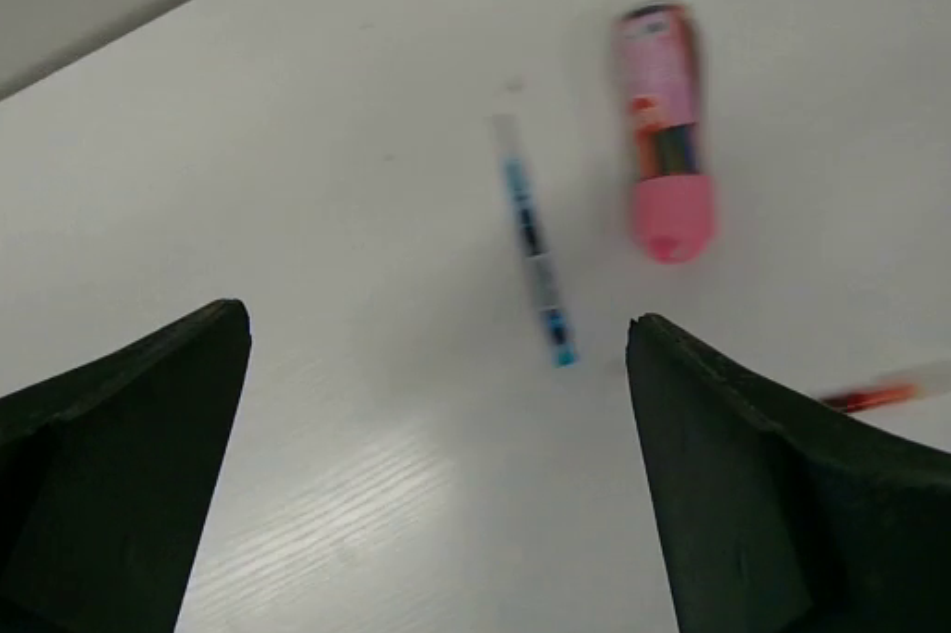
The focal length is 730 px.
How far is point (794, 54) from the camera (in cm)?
41.3
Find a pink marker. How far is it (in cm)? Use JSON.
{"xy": [657, 39], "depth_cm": 38.6}
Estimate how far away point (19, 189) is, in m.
0.407
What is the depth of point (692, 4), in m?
0.421
